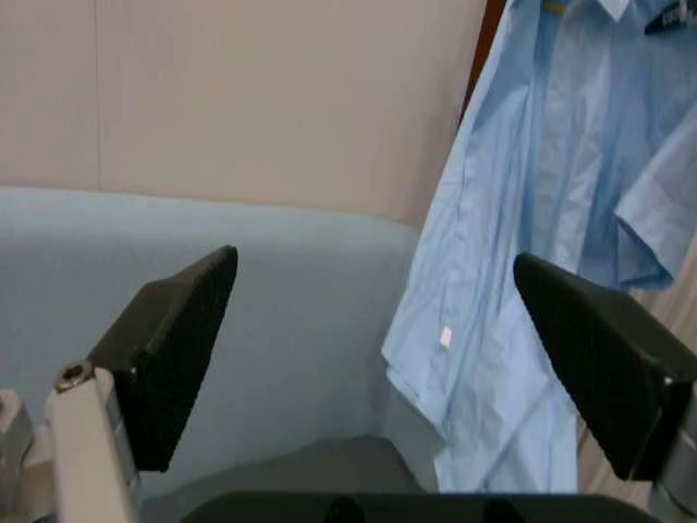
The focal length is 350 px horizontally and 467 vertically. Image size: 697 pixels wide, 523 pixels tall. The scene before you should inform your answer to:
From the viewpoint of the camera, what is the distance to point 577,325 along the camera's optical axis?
0.096m

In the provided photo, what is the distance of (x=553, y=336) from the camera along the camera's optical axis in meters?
0.106

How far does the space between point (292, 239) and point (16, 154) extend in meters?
0.417

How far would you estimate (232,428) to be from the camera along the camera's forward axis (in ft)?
2.166

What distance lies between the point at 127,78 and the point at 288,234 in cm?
31.1

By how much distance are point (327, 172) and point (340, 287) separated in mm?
188

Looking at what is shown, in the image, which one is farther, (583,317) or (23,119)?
(23,119)

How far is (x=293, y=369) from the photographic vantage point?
701 millimetres

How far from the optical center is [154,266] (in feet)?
1.757

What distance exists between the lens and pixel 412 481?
2.434 ft

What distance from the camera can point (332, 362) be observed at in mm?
747

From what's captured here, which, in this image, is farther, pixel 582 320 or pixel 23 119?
pixel 23 119

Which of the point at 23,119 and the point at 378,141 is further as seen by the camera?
the point at 378,141

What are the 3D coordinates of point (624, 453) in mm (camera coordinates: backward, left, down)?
(-81, -64, 33)

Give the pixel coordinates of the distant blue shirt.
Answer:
(524, 251)

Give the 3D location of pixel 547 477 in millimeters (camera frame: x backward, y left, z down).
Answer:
(-532, -304, 245)

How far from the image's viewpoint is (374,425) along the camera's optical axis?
0.846 m

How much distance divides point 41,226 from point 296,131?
417 mm
